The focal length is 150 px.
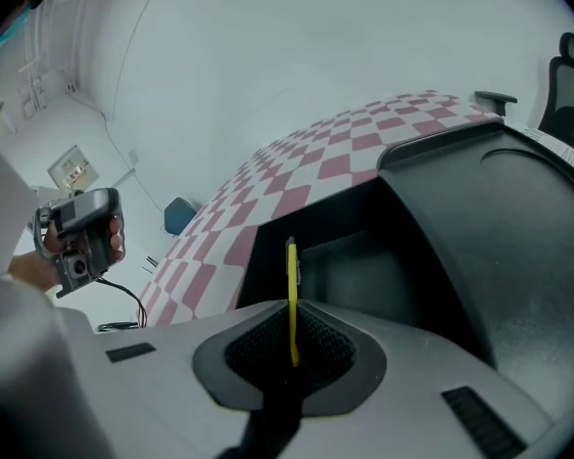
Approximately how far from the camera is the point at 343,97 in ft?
1.81

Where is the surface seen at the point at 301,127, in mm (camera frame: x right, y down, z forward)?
(76, -549, 732)

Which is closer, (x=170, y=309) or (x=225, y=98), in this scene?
(x=170, y=309)

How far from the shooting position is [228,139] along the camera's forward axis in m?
0.92

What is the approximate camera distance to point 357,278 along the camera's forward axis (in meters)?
0.13

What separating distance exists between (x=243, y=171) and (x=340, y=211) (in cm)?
65.5

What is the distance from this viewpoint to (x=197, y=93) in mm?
699

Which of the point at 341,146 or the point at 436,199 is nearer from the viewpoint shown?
the point at 436,199

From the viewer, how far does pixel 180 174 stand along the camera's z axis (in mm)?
1378

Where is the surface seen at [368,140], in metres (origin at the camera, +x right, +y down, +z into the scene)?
(0.180, -0.198, 0.288)

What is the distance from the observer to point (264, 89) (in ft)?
2.04

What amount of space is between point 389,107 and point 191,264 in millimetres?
753

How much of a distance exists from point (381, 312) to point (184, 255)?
1.487ft

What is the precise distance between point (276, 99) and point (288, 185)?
662mm

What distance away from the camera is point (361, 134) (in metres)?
0.33

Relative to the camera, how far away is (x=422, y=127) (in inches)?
8.65

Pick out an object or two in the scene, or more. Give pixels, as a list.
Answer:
- lid [519,221]

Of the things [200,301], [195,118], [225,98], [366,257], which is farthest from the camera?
[195,118]
